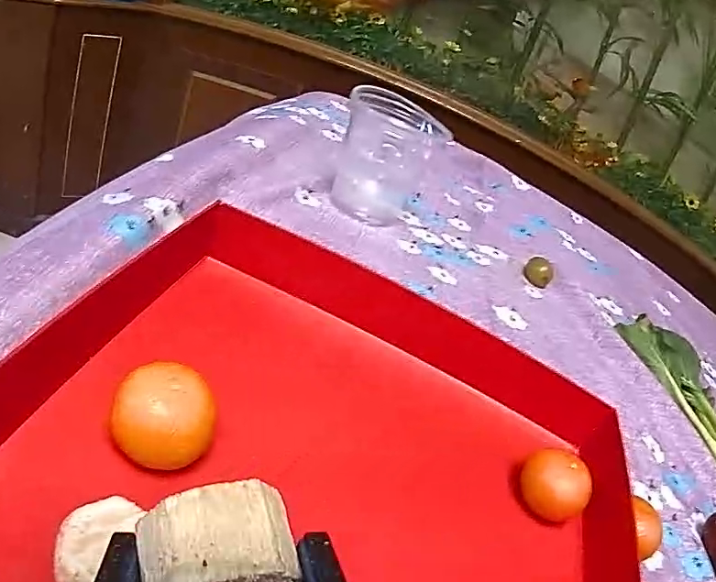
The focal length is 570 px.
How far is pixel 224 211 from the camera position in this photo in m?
0.275

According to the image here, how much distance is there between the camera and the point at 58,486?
0.147 m

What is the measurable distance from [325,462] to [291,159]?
298 mm

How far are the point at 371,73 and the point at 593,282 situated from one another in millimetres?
882

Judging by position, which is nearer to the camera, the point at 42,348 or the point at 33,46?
the point at 42,348

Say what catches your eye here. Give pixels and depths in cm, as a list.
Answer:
- red tray (407, 307): 27.6 cm

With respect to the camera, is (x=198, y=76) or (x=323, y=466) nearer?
(x=323, y=466)

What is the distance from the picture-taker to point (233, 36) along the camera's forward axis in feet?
4.107

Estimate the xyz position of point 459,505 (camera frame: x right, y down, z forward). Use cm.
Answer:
(4.4, 8.4, 21.5)

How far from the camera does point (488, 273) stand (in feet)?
1.398

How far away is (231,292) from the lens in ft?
0.881

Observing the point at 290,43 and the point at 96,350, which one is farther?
the point at 290,43

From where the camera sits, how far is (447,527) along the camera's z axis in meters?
0.202

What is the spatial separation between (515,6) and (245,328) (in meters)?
1.290

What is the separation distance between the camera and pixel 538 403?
28.0 centimetres

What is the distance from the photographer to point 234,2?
1.268 meters

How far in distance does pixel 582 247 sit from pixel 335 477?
0.525m

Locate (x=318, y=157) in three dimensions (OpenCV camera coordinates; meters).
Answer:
(-0.030, -0.115, 0.477)
